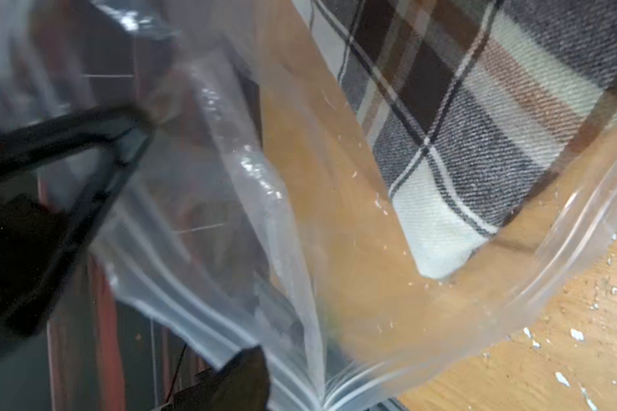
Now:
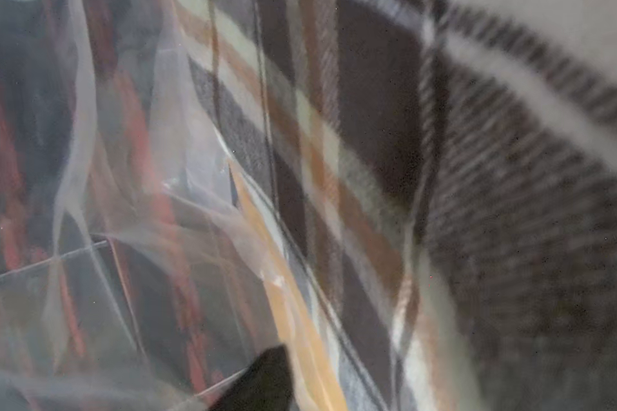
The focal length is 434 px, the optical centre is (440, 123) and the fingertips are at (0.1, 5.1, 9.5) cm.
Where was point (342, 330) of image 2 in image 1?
[396, 99]
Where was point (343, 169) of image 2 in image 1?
out of view
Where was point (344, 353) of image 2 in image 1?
[394, 114]
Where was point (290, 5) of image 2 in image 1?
out of view
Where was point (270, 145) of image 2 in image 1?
out of view
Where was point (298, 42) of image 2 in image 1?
out of view
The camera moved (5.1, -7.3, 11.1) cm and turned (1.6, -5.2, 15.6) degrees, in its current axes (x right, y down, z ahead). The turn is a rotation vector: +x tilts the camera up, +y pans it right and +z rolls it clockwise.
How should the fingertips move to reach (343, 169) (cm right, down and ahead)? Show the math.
Match in image 1: out of view, so can't triangulate
Estimated depth ≈ 14.4 cm
Right of the camera = (x - centre x) · depth / focal length = (343 - 440) · 14.4 / 434 = -3.2 cm
Down from the camera = (y - centre y) · depth / focal length = (169 - 123) · 14.4 / 434 = 1.5 cm
Offset = (right, down, depth) - fingertips = (-3.2, 1.5, 14.4) - (0.1, 5.1, 9.5) = (-3.3, -3.6, 4.9) cm
Is that point where the fingertips would close? no
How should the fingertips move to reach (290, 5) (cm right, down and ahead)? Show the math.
Match in image 1: out of view, so can't triangulate
Estimated depth ≈ 14.5 cm
Right of the camera ≈ -5.0 cm
Down from the camera ≈ -3.7 cm
Offset = (right, down, depth) - fingertips = (-5.0, -3.7, 14.5) - (0.1, 5.1, 9.5) = (-5.1, -8.8, 5.0) cm
Is that point where the fingertips would close? no
